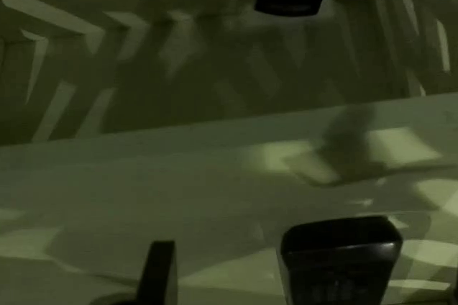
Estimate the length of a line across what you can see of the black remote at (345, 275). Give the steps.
Real span ≈ 5.2 cm
Edges: (282, 283), (392, 270)
Span in pixels = √((392 − 282)² + (283 − 270)²) = 111 px
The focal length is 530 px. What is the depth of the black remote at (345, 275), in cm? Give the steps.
Distance = focal length × real span ÷ span in pixels = 530 × 5.2 ÷ 111 = 24.8 cm
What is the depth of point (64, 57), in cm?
53.6
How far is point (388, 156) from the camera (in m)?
0.19
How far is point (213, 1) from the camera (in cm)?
51.5
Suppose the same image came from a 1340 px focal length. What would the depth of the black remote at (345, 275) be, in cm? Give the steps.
Distance = focal length × real span ÷ span in pixels = 1340 × 5.2 ÷ 111 = 62.8 cm
